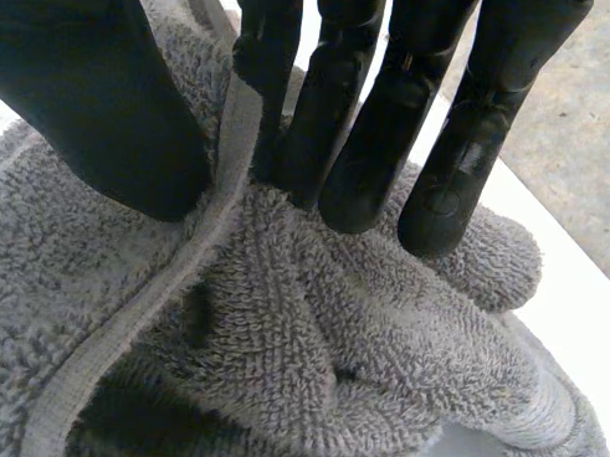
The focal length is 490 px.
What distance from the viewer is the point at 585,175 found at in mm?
668

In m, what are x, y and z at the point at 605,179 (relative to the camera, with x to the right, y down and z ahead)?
(0.388, -0.063, 0.651)

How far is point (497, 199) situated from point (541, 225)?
69 mm

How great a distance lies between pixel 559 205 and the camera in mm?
686

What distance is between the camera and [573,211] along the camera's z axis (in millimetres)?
674

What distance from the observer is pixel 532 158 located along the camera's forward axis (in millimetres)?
721

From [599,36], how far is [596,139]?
0.140 metres

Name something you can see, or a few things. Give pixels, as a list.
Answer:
- towel (296,348)

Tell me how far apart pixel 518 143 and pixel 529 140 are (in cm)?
1.6

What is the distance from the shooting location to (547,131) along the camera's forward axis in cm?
71.1

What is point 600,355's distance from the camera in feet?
1.606

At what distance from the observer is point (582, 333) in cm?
50.0

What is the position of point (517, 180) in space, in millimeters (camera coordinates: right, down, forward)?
(303, -68, 717)

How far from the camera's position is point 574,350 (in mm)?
472
